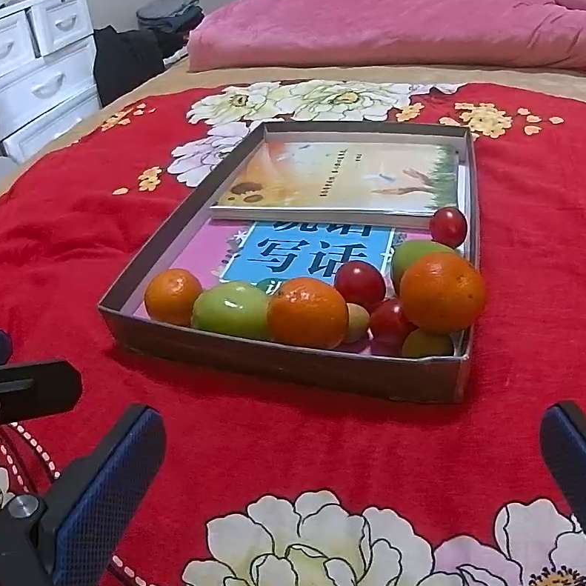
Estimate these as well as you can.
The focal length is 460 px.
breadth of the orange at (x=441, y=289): 4.1 cm
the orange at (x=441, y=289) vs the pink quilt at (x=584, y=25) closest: the orange
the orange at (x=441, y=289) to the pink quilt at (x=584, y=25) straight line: 72.5 cm
